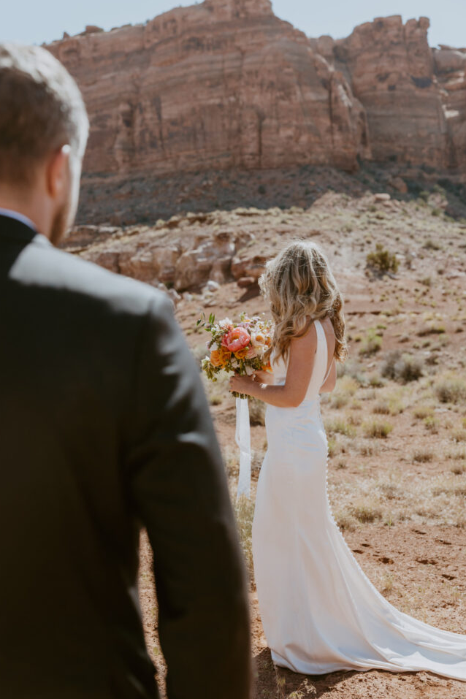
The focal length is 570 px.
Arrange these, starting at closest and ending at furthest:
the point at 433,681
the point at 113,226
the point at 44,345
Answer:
1. the point at 44,345
2. the point at 433,681
3. the point at 113,226

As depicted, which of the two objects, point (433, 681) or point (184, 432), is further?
point (433, 681)

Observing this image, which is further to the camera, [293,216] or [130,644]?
[293,216]

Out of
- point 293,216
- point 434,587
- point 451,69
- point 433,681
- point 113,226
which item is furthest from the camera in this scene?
point 451,69

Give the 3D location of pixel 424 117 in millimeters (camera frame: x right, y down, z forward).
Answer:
(19066, -23088, 57361)

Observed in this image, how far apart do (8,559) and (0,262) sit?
54 centimetres

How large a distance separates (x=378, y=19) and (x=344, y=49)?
4328 millimetres

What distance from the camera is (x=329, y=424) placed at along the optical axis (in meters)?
10.4

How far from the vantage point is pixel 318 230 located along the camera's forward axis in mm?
33630

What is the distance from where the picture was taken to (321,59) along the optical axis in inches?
2017

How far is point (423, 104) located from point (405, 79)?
10.7 feet

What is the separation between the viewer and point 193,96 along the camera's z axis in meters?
51.4

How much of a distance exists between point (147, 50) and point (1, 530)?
63.7m

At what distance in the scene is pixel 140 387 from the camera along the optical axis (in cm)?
101

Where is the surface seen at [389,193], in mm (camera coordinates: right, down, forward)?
(13065, -12966, 47992)

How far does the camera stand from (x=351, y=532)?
20.8 feet

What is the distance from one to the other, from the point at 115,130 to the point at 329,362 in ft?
183

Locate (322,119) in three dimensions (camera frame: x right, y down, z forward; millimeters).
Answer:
(7626, -19606, 49166)

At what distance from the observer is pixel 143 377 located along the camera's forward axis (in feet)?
3.30

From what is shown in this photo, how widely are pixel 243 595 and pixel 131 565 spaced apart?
0.24 metres

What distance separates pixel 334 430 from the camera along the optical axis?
10298 mm

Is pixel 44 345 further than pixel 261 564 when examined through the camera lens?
No

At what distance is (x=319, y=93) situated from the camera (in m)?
49.8
